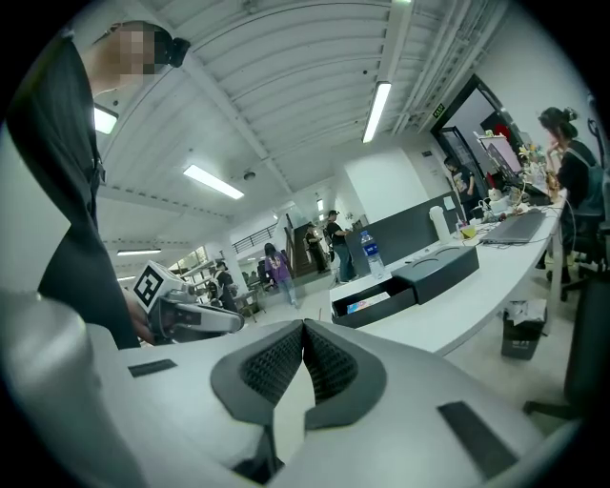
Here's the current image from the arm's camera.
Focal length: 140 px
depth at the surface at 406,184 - 2.41 m
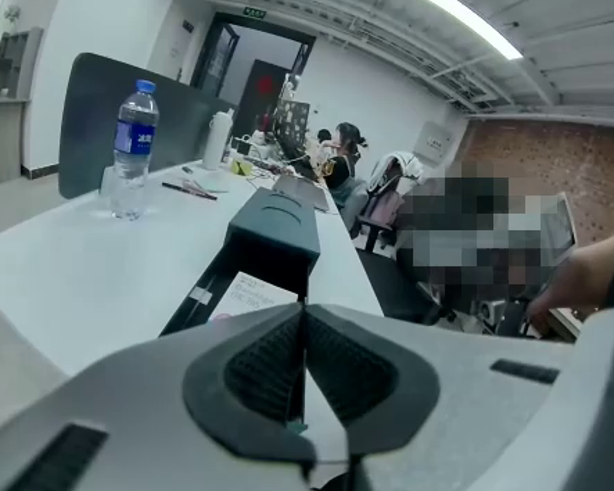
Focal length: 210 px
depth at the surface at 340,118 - 3.06 m
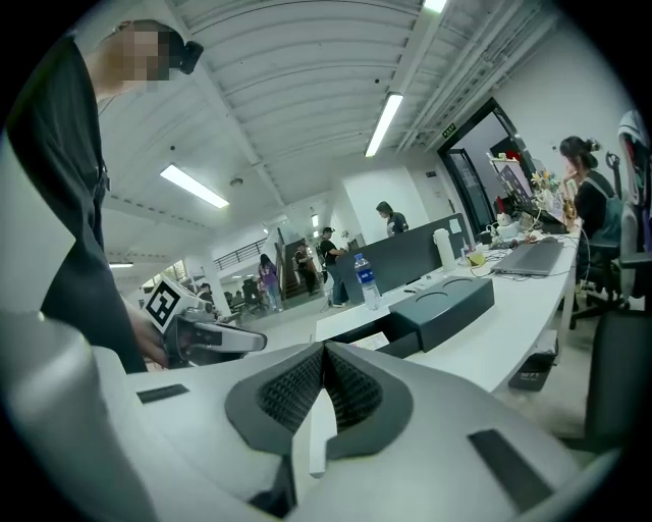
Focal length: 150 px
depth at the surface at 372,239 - 2.63 m
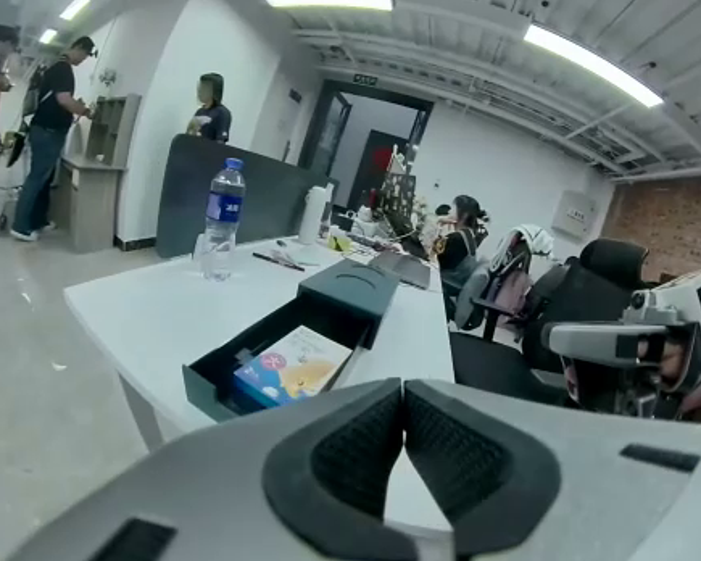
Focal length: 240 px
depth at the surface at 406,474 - 0.21 m
